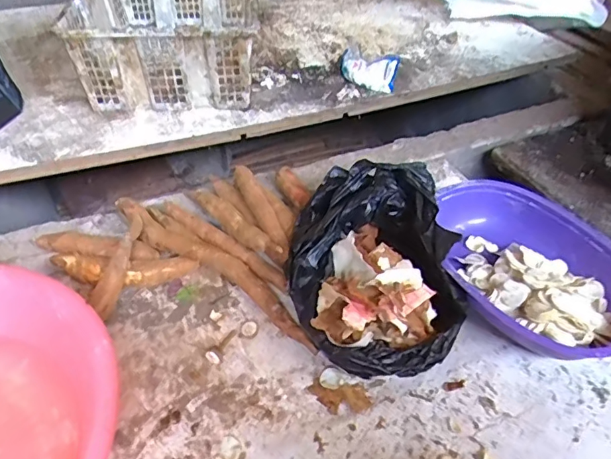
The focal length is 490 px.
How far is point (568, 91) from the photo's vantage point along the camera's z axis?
106.4cm

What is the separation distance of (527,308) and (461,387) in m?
0.125

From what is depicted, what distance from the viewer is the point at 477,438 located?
0.528 meters

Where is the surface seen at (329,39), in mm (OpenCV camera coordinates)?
(58, -455, 1183)

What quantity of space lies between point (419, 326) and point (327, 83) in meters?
0.628

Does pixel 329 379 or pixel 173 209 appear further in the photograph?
pixel 173 209

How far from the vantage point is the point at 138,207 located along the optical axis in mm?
731

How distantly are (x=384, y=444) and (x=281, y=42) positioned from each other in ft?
3.129

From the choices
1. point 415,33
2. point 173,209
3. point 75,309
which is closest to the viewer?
point 75,309

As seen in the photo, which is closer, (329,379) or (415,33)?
(329,379)

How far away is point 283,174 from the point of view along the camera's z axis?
0.802m

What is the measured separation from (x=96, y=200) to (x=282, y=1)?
82.6cm

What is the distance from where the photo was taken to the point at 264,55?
3.718 feet

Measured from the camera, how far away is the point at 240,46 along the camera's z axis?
0.859 m

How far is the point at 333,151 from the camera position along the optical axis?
6.123 ft

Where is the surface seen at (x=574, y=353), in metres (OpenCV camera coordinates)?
(0.289, 0.133, 0.530)

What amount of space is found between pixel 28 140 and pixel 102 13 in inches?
13.48

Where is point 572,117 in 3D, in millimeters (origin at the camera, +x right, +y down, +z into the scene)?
(502, -209, 926)

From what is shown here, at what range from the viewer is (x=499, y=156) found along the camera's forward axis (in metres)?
0.871

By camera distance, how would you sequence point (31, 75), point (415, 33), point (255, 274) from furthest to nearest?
point (415, 33)
point (31, 75)
point (255, 274)

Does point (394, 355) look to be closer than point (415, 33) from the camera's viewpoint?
Yes

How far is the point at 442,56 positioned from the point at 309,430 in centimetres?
90.9

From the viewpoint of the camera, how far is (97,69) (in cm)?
86.5
